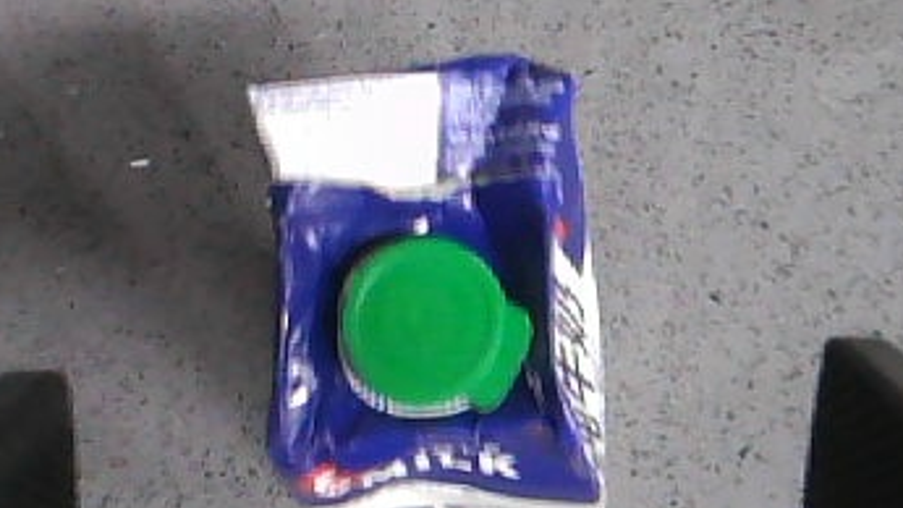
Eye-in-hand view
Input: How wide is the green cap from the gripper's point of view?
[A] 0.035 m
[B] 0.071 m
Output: A
